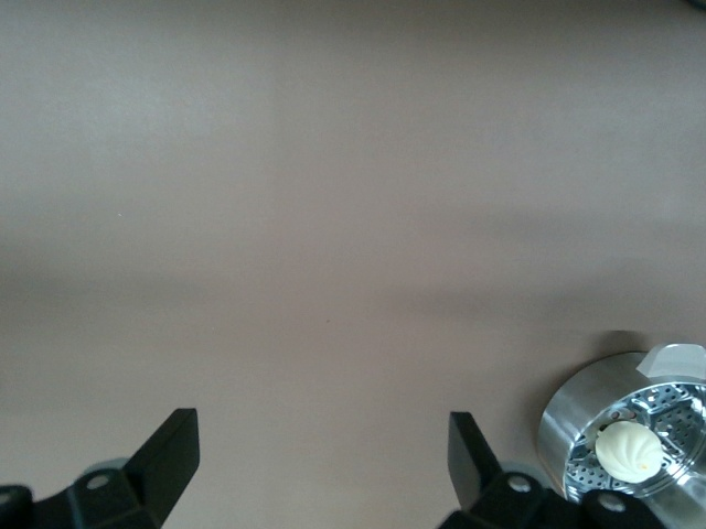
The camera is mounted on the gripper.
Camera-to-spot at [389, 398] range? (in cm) 56.6 centimetres
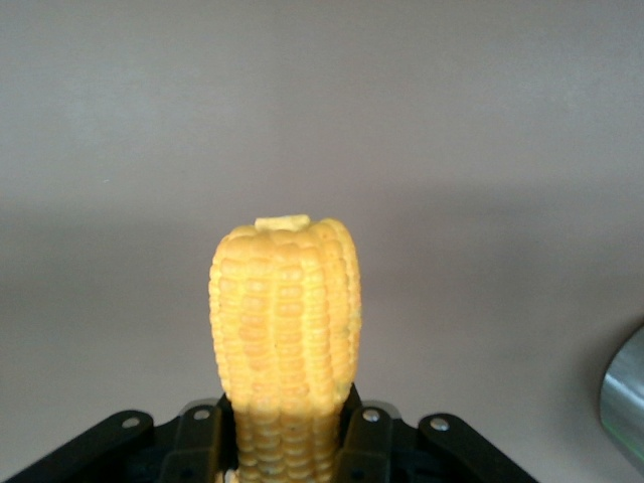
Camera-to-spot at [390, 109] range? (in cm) 37.4 centimetres
